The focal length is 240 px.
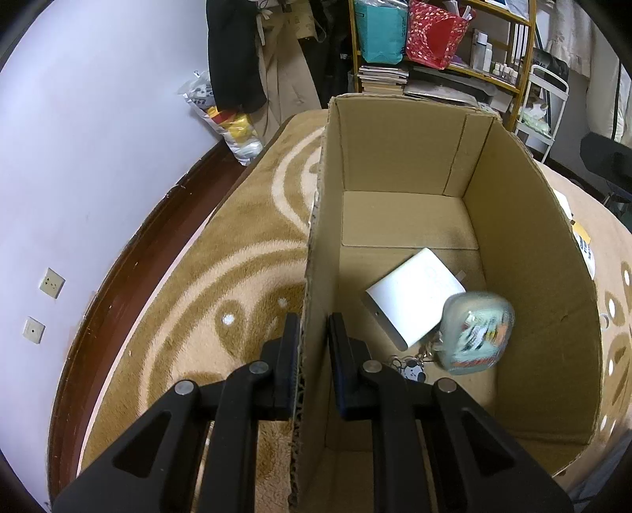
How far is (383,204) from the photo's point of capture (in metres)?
0.231

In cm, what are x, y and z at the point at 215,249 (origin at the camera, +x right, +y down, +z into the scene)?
(-10.6, -0.9, 25.3)

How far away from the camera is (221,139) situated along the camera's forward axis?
1033mm

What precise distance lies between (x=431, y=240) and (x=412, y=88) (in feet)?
2.917

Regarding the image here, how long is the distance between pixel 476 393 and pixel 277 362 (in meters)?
0.162

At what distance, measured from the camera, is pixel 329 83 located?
33.12 inches

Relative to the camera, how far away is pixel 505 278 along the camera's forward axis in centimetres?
14.7

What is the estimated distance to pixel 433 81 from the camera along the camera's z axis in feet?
2.319

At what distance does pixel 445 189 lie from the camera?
0.219 meters

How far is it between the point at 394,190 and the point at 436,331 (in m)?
0.146

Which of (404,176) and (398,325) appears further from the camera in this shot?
(404,176)

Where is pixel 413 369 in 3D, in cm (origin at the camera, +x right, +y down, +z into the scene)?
(7.2, 8.0, 15.1)

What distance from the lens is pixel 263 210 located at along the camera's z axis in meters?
0.275

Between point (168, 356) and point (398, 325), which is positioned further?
point (168, 356)

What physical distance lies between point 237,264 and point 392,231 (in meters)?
0.154

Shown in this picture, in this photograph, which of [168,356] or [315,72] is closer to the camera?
[168,356]

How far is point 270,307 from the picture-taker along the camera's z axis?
0.208 m

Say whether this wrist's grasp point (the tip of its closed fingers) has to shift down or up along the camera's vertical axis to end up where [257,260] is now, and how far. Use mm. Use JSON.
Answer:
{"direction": "up", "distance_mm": 32}

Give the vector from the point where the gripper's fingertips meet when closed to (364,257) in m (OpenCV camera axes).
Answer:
(0.045, -0.035, 0.074)

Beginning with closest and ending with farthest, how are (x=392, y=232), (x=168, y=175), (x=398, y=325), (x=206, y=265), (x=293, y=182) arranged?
1. (x=398, y=325)
2. (x=392, y=232)
3. (x=206, y=265)
4. (x=293, y=182)
5. (x=168, y=175)

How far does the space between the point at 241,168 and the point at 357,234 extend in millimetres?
1024

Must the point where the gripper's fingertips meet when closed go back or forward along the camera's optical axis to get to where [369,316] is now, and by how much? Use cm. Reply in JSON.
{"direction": "forward", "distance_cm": 4.9}

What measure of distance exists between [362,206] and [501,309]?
0.520ft

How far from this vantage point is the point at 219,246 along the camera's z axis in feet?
0.838

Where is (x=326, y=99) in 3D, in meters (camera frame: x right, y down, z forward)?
(0.058, -0.667, 0.870)

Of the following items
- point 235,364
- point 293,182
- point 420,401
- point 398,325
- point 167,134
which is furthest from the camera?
point 167,134

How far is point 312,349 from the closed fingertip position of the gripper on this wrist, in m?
0.044
